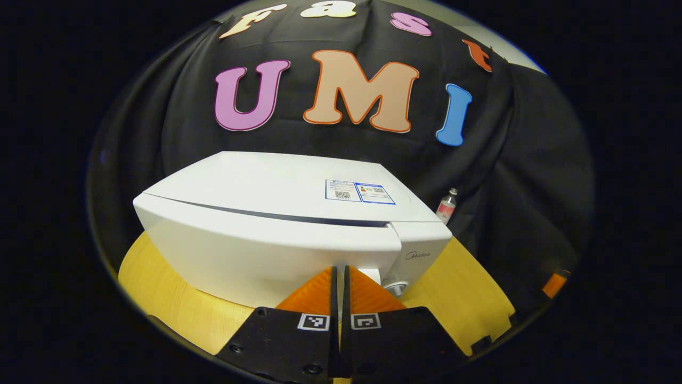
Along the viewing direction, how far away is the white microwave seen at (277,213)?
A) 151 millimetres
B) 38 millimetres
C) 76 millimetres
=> A) 151 millimetres
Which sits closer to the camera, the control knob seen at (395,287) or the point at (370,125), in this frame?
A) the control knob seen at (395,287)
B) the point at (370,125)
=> A) the control knob seen at (395,287)
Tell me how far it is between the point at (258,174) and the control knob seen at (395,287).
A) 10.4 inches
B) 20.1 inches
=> A) 10.4 inches
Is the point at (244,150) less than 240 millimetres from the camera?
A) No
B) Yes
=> A) No
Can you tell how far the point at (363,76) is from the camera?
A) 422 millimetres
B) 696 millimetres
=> A) 422 millimetres
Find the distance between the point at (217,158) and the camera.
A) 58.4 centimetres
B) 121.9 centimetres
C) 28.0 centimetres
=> C) 28.0 centimetres
